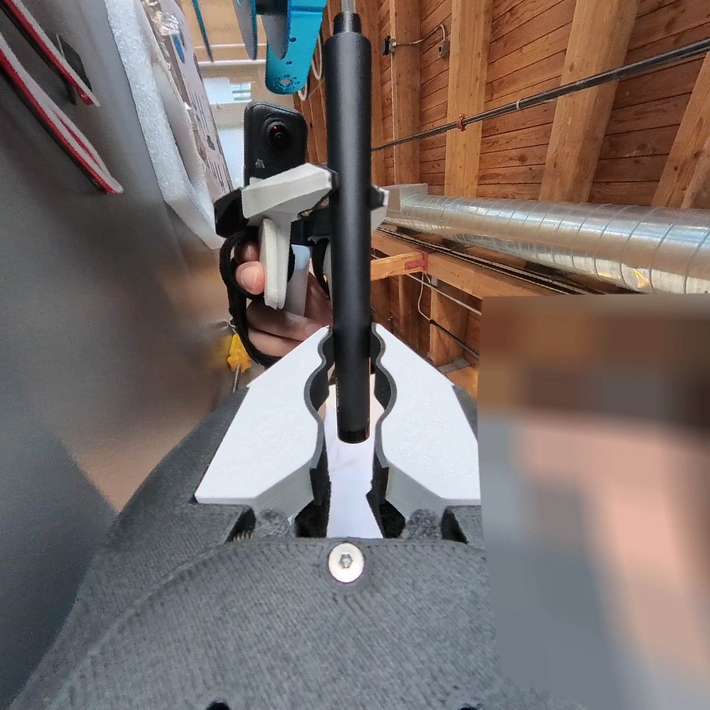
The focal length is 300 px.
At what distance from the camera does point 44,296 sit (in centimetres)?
6.8

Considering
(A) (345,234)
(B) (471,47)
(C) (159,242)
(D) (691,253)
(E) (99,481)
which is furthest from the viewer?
(B) (471,47)

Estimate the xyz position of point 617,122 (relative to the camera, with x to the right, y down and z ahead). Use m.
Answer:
(1.606, -1.423, 1.821)

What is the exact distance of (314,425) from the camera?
8.1 centimetres

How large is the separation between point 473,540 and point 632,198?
104.36 inches

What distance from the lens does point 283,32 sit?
0.161 metres

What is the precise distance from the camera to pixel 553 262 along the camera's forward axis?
173.8cm

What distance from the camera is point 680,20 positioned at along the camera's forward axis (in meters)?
1.488

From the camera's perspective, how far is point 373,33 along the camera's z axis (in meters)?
3.913

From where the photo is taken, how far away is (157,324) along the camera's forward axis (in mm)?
124

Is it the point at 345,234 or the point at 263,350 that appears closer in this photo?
the point at 345,234

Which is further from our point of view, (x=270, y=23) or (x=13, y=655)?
(x=270, y=23)

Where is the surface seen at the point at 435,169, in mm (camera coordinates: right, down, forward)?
(973, -2255, 3622)

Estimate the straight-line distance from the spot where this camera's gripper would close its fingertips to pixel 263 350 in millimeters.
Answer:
89

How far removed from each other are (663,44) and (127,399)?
277.7cm

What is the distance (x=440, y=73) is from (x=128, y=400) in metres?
4.370

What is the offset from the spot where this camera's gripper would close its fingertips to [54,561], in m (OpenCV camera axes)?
(-0.054, 0.052, -0.099)

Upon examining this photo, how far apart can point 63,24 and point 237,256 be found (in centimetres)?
9.8

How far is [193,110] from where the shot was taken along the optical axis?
42.6cm

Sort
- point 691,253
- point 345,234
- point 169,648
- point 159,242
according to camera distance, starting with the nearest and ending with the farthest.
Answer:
1. point 169,648
2. point 345,234
3. point 159,242
4. point 691,253

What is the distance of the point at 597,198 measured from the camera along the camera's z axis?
79.73 inches

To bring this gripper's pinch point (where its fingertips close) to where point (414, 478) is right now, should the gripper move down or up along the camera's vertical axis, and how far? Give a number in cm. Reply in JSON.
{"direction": "down", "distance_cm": 4.2}

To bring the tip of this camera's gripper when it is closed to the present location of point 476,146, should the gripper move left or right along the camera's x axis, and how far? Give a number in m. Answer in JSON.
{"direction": "right", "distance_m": 1.163}

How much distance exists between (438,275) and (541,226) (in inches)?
55.24

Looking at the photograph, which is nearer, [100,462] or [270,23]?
[100,462]

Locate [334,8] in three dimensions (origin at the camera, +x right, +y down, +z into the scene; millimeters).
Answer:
(-273, -4700, 4038)

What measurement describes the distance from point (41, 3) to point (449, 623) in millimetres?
200
